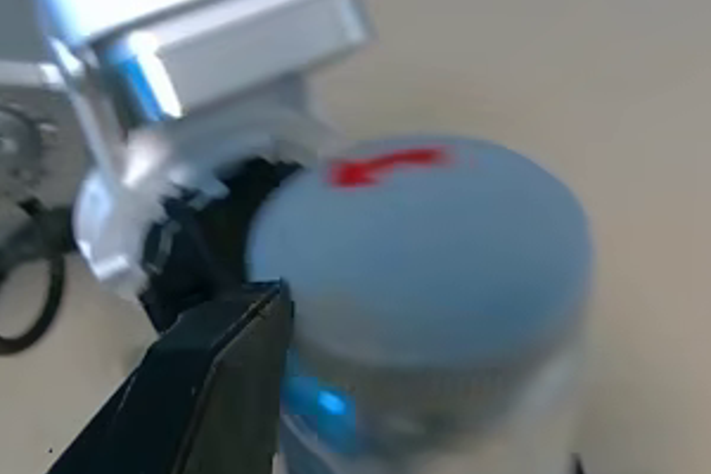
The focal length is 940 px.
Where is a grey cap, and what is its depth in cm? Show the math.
Position in the image: (430, 257)
Endpoints: (250, 271), (591, 247)
Size in pixels = sqrt((591 - 250)**2 + (271 - 247)**2) = 342 px
Actual size ~ 5.2 cm
Distance from the camera = focal length * actual size / size in pixels = 940 * 5.2 / 342 = 14.3 cm
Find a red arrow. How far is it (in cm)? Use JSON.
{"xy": [347, 174], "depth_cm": 15.7}
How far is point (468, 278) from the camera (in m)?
0.14
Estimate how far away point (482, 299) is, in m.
0.14
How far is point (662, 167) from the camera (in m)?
0.46
